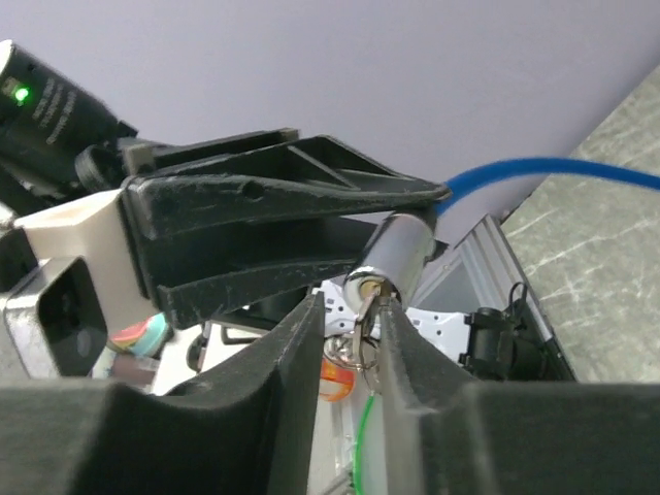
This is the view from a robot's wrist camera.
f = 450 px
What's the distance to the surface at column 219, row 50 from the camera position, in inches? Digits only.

23.3

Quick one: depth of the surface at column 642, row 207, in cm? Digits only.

54.0

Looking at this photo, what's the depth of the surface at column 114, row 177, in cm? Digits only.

23.9

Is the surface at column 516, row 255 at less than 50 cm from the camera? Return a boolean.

False

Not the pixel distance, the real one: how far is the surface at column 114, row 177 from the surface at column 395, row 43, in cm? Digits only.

46.9

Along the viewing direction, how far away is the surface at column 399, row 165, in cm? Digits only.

71.9

